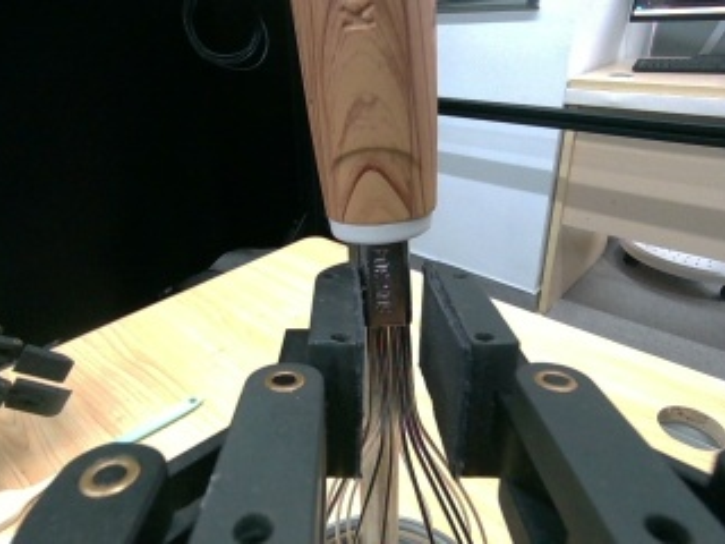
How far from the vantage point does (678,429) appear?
1.357 feet

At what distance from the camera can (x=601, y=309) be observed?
166.1cm

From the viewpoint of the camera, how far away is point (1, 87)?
1.131 m

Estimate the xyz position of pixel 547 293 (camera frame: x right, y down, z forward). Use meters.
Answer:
(0.602, 0.070, 1.622)

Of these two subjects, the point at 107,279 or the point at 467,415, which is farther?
the point at 107,279

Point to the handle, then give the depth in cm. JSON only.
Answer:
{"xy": [365, 107], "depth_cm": 9.3}

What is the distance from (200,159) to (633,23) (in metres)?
1.464

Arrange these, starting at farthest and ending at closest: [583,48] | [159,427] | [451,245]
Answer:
[451,245] > [583,48] > [159,427]

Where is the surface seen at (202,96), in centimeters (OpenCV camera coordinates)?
(-50.5, -55.5, 154.0)

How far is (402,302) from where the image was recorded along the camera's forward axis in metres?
0.108

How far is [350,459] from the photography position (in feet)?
0.268

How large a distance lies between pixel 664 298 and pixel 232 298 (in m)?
1.616

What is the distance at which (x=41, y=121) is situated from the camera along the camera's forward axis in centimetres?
122.2

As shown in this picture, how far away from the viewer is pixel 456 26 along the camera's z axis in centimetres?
147.0

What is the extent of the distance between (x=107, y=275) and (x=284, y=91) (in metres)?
0.824

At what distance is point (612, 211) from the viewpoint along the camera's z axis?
1402mm

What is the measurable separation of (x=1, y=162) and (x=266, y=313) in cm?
102.6

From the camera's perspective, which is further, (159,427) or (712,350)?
(712,350)
